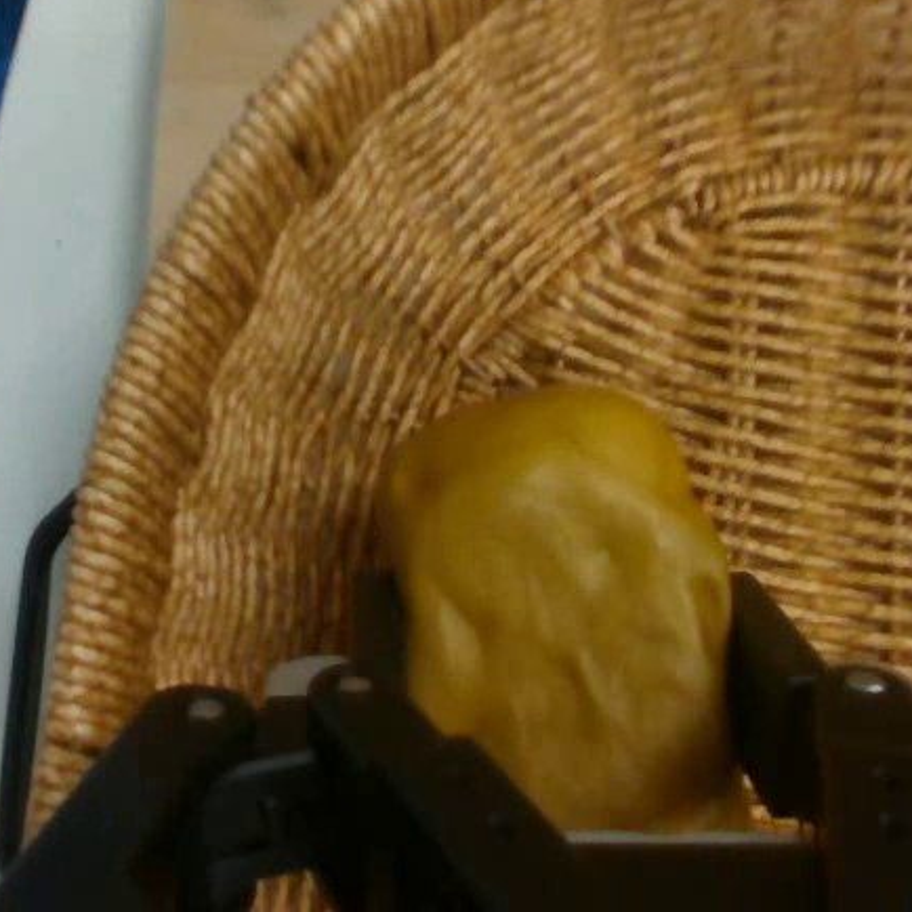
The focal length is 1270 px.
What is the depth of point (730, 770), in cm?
15.7
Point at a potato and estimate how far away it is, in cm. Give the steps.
Position in the image: (572, 576)
Opposite edges: (407, 628), (729, 599)
Span in the image = sqrt((729 - 407)**2 + (628 - 599)**2) = 323 px
Actual span ~ 4.1 cm
Distance from the camera = focal length * actual span / span in the image = 1270 * 4.1 / 323 = 16.1 cm
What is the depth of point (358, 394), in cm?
22.5
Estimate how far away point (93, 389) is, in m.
0.27
